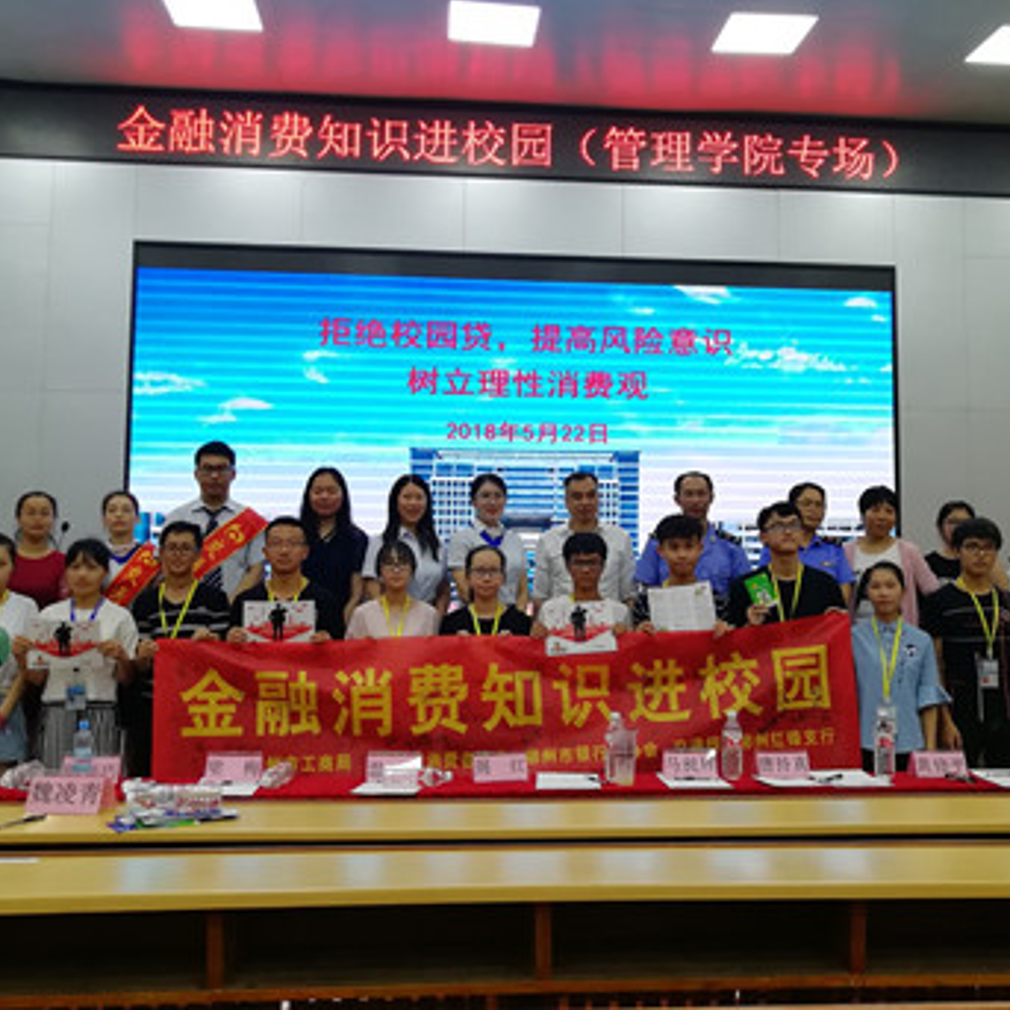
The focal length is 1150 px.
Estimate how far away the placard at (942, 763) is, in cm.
407.5
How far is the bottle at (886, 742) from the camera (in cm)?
406.3
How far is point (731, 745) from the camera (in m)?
3.907
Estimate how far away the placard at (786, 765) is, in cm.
402.6
